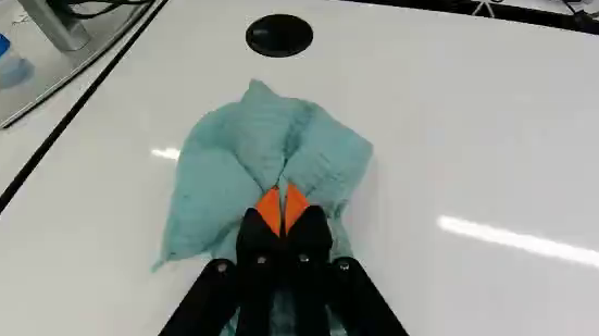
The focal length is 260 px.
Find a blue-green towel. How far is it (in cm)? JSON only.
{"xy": [266, 139], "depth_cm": 21.9}
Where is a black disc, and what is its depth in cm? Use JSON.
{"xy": [276, 36], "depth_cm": 33.2}
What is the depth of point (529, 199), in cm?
21.8
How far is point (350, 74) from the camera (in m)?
0.30
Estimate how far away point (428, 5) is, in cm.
36.6
